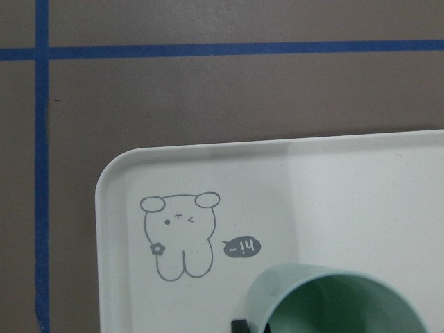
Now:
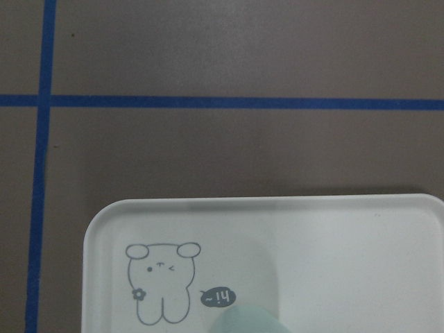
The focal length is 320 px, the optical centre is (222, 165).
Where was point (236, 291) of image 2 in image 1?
[261, 240]
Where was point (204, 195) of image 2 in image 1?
[218, 143]
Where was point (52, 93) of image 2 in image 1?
[50, 45]
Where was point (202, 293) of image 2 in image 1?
[225, 243]
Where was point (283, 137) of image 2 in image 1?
[294, 80]
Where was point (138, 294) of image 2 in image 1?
[157, 249]
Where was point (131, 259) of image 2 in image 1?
[147, 212]
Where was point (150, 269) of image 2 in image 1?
[167, 222]
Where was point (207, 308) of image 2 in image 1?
[231, 259]
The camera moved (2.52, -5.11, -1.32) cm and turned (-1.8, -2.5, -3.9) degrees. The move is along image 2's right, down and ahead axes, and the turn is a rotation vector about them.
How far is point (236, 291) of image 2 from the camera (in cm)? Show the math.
In image 1: (261, 240)
Lens distortion: small
Corrected for the turn = (261, 240) rotated by (1.8, 2.5, 3.9) degrees = (270, 233)
Parallax in y = 233 - 291 = -58 px
Pixels from centre = 233 - 165 = 68 px
Depth = (focal length · move down - pixels from centre · move ahead) / parallax = (320 · (-5.11) - 68 · (-1.32)) / (-58) = (-1635.2 - (-89.76)) / (-58) = -1545.44 / (-58) = 26.6 cm
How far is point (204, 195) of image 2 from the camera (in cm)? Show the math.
In image 1: (218, 143)
Lens distortion: small
Corrected for the turn = (218, 143) rotated by (1.8, 2.5, 3.9) degrees = (234, 133)
Parallax in y = 133 - 195 = -62 px
Pixels from centre = 133 - 165 = -32 px
Depth = (focal length · move down - pixels from centre · move ahead) / parallax = (320 · (-5.11) - (-32) · (-1.32)) / (-62) = (-1635.2 - 42.24) / (-62) = -1677.44 / (-62) = 27.1 cm
